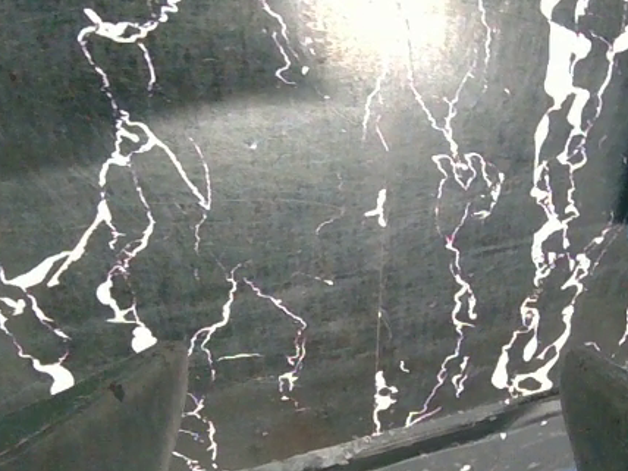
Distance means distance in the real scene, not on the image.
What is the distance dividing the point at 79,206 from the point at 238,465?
15.1 centimetres

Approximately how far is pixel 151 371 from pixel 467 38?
0.15 m

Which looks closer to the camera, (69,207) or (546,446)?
(69,207)

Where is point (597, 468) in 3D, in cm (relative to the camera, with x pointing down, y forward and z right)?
(4.6, 11.6, 5.6)

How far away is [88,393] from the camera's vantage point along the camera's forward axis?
10.9cm

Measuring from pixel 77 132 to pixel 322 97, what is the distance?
0.245 ft

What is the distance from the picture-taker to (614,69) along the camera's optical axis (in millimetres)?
231

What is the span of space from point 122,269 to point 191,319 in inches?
1.32

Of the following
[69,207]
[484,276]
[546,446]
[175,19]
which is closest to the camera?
[175,19]

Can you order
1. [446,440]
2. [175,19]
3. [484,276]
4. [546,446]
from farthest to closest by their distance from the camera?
[546,446], [446,440], [484,276], [175,19]

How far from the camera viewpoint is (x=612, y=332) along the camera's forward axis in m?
0.32

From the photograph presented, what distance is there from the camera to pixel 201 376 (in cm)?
26.1

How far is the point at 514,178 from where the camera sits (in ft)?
0.81

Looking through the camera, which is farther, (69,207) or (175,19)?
(69,207)

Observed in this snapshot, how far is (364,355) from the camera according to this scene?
279mm

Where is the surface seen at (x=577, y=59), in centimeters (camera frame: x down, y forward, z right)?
(-6.4, 22.5, 9.6)

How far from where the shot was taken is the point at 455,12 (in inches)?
8.07

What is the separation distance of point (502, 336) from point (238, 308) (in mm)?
131

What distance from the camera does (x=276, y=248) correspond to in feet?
0.78

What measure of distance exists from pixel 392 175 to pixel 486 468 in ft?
0.72

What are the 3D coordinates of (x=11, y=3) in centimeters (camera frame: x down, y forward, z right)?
(-5.9, 17.5, -7.7)

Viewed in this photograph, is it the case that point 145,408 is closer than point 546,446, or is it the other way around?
point 145,408

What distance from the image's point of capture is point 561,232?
270 millimetres
